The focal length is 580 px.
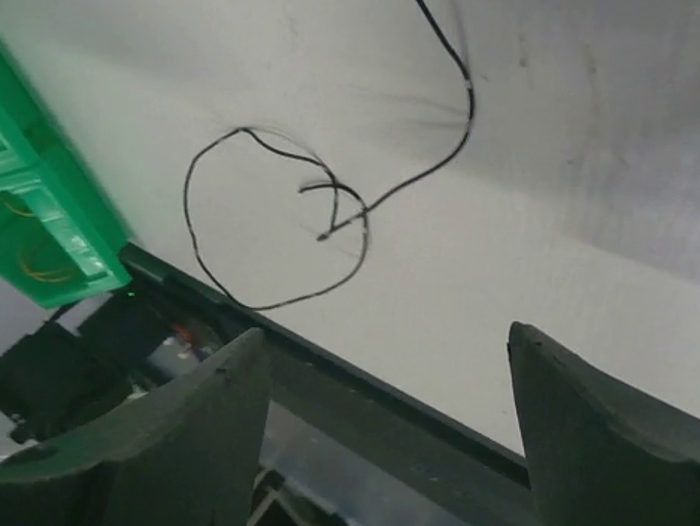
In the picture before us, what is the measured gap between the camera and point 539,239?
17.7cm

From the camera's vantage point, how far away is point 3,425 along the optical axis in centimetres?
44.7

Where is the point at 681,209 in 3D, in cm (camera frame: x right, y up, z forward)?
(8.2, 1.3, 13.7)

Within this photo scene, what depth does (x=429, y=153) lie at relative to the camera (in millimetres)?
182

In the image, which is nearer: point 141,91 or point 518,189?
point 518,189

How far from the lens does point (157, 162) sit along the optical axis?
0.33m

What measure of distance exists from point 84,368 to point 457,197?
39.2 centimetres

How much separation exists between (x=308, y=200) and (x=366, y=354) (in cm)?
11.8

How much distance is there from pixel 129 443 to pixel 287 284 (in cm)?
25.6

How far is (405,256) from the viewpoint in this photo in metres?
0.23

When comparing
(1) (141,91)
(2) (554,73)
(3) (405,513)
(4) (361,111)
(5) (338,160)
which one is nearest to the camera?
(2) (554,73)

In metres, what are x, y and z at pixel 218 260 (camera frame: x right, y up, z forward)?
(-0.083, 0.001, 0.380)

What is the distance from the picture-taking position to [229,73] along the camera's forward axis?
222mm

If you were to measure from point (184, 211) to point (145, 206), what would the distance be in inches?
2.09

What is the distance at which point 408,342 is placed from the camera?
291mm

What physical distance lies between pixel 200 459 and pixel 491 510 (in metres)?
0.34

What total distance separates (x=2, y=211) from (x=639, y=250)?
530 mm

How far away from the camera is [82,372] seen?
0.47m

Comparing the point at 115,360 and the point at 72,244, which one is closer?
the point at 72,244

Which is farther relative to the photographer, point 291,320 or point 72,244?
point 72,244

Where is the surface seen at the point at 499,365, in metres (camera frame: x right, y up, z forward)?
(0.065, -0.045, 0.250)

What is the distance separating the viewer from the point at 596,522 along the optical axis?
3.30 inches

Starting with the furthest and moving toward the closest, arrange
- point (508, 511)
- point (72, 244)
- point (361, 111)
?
point (72, 244) > point (508, 511) > point (361, 111)
